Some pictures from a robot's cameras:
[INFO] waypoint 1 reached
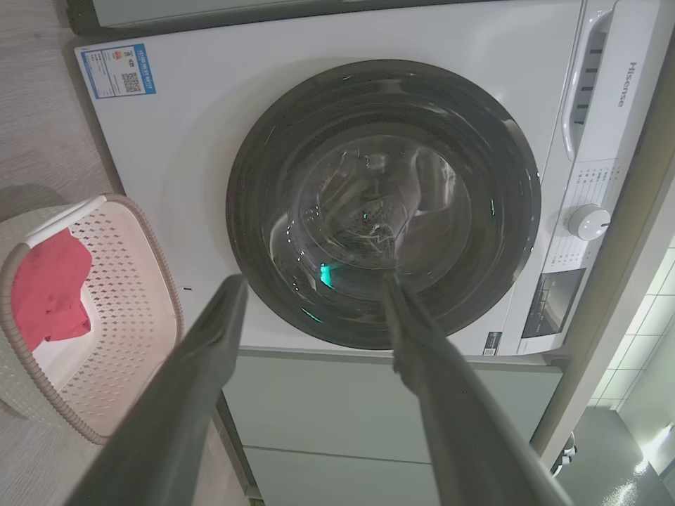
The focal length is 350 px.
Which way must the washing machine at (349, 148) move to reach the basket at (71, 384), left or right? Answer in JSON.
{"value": "left"}
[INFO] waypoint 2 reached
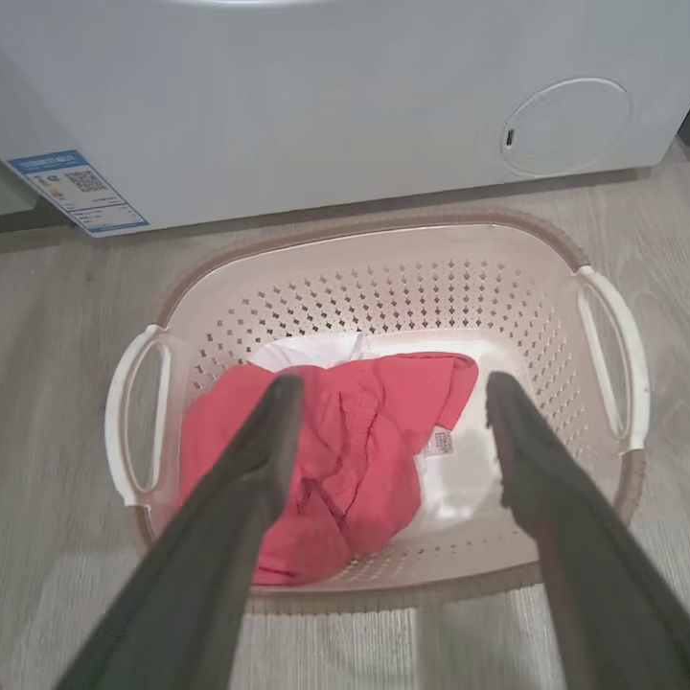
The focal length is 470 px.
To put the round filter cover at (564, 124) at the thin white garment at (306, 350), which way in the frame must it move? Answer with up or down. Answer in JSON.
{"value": "down"}
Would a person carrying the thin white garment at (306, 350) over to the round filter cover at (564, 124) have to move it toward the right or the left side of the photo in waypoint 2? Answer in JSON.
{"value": "right"}
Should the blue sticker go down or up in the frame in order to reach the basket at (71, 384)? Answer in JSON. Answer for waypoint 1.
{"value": "down"}
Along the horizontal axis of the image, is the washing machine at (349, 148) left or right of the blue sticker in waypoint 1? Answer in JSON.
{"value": "right"}
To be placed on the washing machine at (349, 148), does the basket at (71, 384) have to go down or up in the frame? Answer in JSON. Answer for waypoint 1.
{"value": "up"}
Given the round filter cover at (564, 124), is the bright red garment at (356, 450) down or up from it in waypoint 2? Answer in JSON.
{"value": "down"}
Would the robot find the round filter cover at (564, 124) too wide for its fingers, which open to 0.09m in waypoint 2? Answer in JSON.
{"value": true}
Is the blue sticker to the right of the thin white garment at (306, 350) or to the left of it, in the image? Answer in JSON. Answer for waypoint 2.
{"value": "left"}
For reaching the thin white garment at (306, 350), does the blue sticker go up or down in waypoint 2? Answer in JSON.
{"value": "down"}
